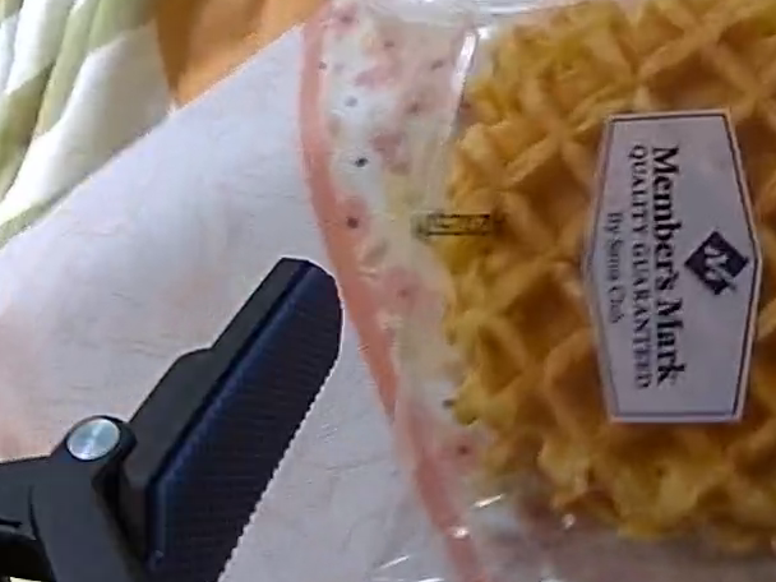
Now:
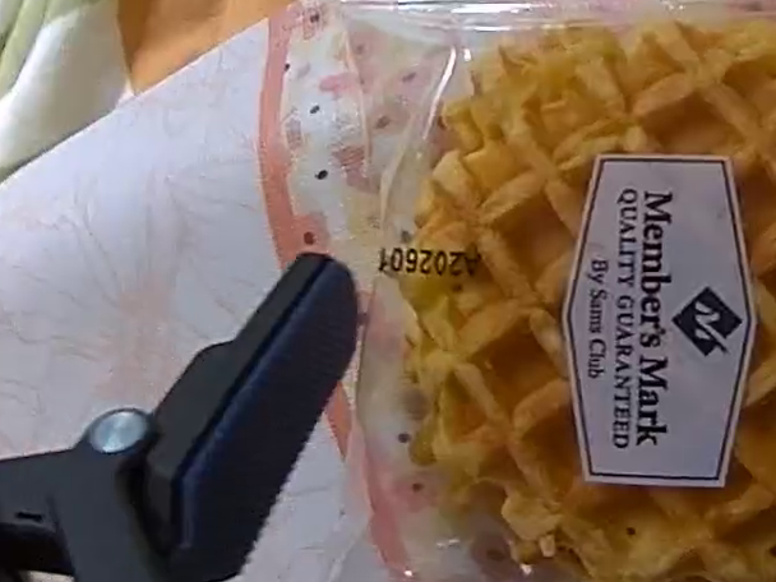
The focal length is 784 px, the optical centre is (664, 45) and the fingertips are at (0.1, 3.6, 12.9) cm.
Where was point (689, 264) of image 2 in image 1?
[697, 211]
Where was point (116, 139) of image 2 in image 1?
[164, 150]
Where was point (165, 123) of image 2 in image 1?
[209, 130]
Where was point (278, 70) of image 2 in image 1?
[315, 69]
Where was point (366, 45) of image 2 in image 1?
[396, 38]
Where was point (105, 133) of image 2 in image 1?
[152, 146]
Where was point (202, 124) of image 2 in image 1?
[245, 126]
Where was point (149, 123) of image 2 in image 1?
[194, 132]
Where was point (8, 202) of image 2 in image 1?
[63, 220]
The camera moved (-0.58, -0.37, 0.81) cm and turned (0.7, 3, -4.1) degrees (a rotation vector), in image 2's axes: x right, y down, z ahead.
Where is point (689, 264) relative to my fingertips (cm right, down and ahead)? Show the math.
Same point in image 1: (697, 211)
Lens distortion: small
Without the rotation = (697, 211) rotated by (-0.7, -3, 4.1) degrees = (644, 221)
Shift in x = 644 - 689 = -45 px
Pixels from centre = 644 - 664 = -20 px
Depth = (focal length * move right - pixels from centre * move ahead) / shift = (784 * (-0.58) - (-20) * 0.81) / (-45) = (-454.72 - (-16.2)) / (-45) = -438.52 / (-45) = 9.7 cm
Right of the camera = (x - centre x) * depth / focal length = (689 - 664) * 9.7 / 784 = 0.3 cm
Down from the camera = (y - centre y) * depth / focal length = (264 - 45) * 9.7 / 784 = 2.7 cm
From the fingertips = (right, down, depth) - fingertips = (0.3, 2.7, 9.7) - (0.1, 3.6, 12.9) = (0.2, -0.9, -3.2) cm
Between the fingers? maybe
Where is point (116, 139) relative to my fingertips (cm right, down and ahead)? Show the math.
Same point in image 1: (164, 150)
Lens distortion: too large to triangulate
Estimated depth: about 14.3 cm
Right of the camera: about -12.3 cm
Down from the camera: about 2.1 cm
From the fingertips = (right, down, depth) - fingertips = (-12.3, 2.1, 14.3) - (0.1, 3.6, 12.9) = (-12.4, -1.5, 1.4) cm
Between the fingers? no
